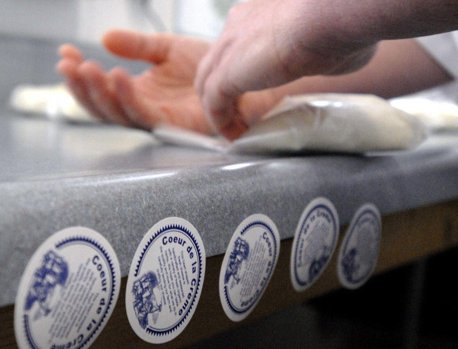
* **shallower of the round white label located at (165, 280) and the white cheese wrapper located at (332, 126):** round white label
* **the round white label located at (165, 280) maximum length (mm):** 63
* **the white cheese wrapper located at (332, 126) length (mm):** 124
